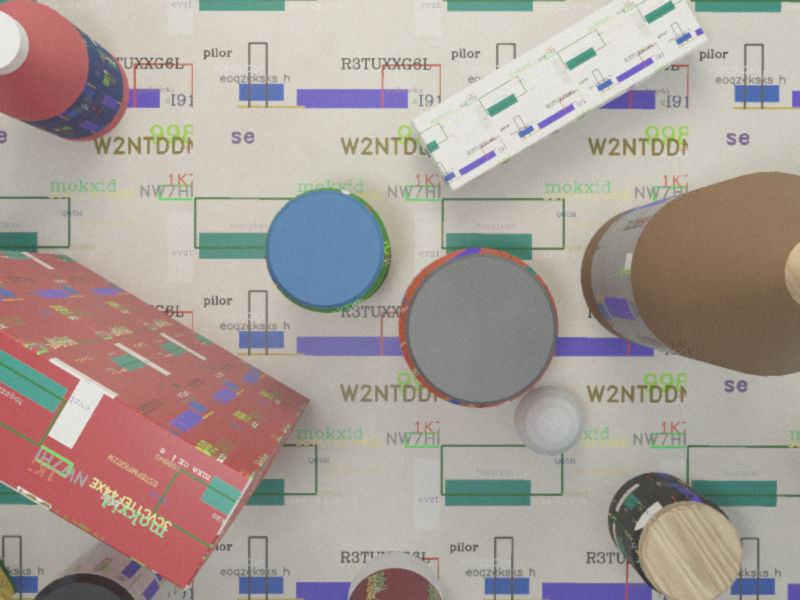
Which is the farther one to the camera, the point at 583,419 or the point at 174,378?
the point at 583,419

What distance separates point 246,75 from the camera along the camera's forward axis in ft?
2.34

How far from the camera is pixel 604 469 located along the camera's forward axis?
71.8 centimetres

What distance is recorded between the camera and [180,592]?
0.70 meters

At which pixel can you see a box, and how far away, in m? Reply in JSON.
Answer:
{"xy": [554, 86], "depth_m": 0.676}

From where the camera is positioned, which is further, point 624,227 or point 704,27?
point 704,27

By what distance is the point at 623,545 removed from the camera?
0.67 m

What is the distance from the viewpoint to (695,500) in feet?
2.09

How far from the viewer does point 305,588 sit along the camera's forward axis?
72.0 centimetres

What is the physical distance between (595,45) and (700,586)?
31.9 centimetres

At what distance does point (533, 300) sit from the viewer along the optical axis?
23.62 inches

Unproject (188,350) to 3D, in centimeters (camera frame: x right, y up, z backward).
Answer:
(-11.9, -2.8, -63.3)

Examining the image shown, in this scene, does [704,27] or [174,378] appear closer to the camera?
[174,378]

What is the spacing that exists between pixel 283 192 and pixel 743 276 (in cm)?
34.7

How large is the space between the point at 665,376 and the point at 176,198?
33.1 cm

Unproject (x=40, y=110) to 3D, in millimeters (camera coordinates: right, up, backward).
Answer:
(-192, 101, -603)

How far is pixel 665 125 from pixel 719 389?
6.74 inches

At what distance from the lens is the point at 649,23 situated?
67.6 centimetres
